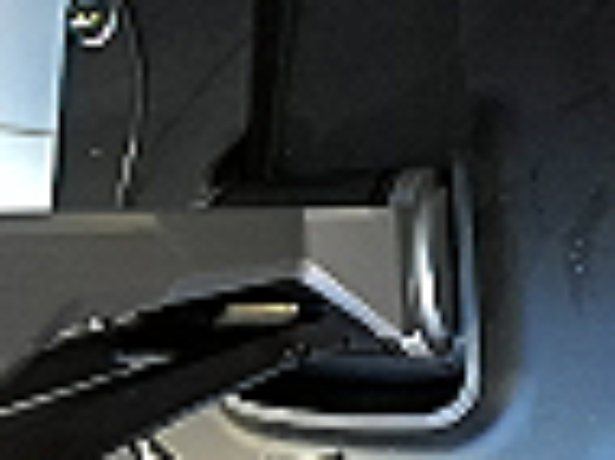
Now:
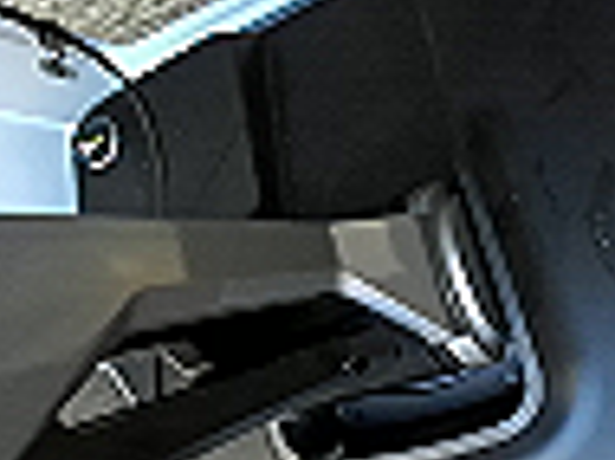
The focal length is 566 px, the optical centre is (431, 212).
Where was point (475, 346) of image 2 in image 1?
[423, 343]
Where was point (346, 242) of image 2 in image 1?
[316, 232]
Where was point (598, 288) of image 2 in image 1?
[559, 310]
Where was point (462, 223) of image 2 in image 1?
[442, 218]
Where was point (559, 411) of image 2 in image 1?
[489, 415]
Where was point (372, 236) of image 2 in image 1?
[344, 228]
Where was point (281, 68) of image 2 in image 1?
out of view
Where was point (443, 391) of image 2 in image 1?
[386, 361]
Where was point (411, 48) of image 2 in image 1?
[439, 7]
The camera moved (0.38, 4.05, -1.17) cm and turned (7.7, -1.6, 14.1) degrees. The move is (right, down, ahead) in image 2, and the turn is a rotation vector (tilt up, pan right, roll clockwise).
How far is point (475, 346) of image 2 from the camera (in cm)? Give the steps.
In image 1: (423, 343)
Lens distortion: small
Corrected for the turn = (423, 343) rotated by (-7.7, 1.6, -14.1) degrees = (482, 421)
Shift in y = 421 - 346 = 75 px
Pixels from centre = 421 - 212 = 209 px
Depth = (focal length × move down - pixels from centre × move ahead) / shift = (566 × 4.05 - 209 × (-1.17)) / 75 = (2292.3 - (-244.53)) / 75 = 2536.83 / 75 = 33.8 cm
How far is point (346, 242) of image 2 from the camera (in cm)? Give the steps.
In image 1: (316, 232)
Lens distortion: small
Corrected for the turn = (316, 232) rotated by (-7.7, 1.6, -14.1) degrees = (348, 334)
Shift in y = 334 - 242 = 92 px
Pixels from centre = 334 - 212 = 122 px
Depth = (focal length × move down - pixels from centre × move ahead) / shift = (566 × 4.05 - 122 × (-1.17)) / 92 = (2292.3 - (-142.74)) / 92 = 2435.04 / 92 = 26.5 cm
